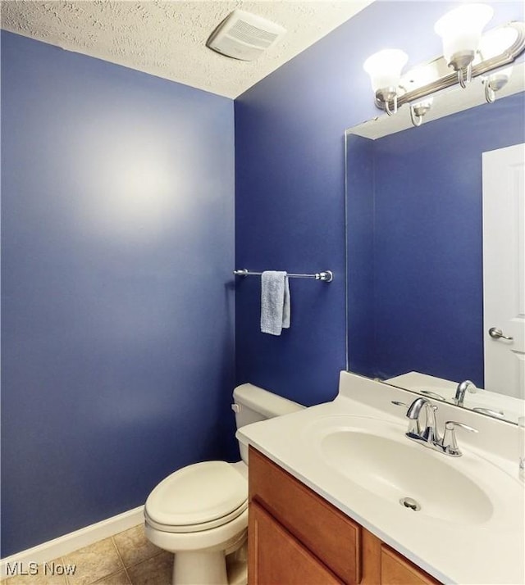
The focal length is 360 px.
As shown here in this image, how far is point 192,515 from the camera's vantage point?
1319mm

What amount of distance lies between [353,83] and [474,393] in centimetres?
122

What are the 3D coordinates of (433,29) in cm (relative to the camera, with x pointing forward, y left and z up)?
(117, -55, 85)

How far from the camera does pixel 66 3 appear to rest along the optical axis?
1.36 metres

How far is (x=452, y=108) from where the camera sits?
1.14m

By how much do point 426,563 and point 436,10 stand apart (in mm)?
1502

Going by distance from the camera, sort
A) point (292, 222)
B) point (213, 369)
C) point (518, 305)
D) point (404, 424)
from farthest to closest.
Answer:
point (213, 369), point (292, 222), point (404, 424), point (518, 305)

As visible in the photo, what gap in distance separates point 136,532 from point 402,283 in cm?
178

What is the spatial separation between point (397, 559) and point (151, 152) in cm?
189

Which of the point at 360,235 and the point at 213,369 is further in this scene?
the point at 213,369

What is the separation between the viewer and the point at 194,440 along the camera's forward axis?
206cm

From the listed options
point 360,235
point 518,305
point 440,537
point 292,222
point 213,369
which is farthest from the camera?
point 213,369

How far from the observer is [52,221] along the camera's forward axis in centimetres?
161

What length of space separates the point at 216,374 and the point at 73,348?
2.56 ft

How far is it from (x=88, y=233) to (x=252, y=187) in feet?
2.87

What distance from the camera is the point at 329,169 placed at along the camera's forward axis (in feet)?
5.05

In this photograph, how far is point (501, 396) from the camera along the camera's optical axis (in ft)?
3.46

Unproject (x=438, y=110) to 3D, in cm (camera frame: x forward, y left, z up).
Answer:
(118, -58, 60)

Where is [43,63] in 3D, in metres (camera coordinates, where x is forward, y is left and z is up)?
(1.58, 0.96, 1.00)

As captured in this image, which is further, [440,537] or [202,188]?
[202,188]

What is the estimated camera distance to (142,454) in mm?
1892

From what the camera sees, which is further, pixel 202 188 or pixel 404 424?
pixel 202 188

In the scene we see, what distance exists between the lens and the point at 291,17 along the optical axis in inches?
56.0
